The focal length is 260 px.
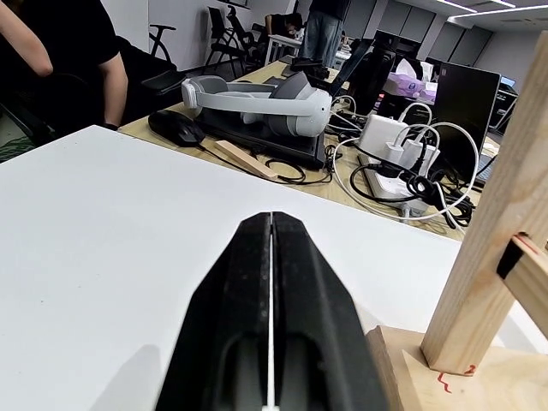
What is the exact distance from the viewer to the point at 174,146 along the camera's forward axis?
45.5 cm

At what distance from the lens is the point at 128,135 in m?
0.460

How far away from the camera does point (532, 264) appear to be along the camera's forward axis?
124 millimetres

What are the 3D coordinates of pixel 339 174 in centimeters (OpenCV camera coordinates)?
(13.7, -7.8, 52.9)

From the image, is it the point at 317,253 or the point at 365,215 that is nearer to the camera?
the point at 317,253

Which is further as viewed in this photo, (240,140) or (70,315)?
(240,140)

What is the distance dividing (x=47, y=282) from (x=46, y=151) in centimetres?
22.9

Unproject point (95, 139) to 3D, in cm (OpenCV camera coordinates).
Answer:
(-27.2, -11.1, 40.1)

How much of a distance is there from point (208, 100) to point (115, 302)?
39.8cm

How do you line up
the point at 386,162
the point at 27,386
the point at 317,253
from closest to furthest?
the point at 317,253 → the point at 27,386 → the point at 386,162

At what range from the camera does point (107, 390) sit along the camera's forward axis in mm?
163

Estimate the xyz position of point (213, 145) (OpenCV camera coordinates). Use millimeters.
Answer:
(-109, -125, 483)

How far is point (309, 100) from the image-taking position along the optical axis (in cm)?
48.6

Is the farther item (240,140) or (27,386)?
(240,140)

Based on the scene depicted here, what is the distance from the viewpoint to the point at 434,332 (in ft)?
0.579

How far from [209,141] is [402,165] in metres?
0.364

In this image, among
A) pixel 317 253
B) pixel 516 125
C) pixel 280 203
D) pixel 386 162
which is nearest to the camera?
pixel 317 253

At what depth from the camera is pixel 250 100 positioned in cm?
47.8

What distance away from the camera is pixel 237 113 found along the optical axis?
54.9 cm

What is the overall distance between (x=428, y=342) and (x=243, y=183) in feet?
0.996

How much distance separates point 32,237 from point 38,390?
14.3 centimetres

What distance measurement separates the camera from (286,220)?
83 millimetres

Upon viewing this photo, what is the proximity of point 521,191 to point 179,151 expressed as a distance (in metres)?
0.438
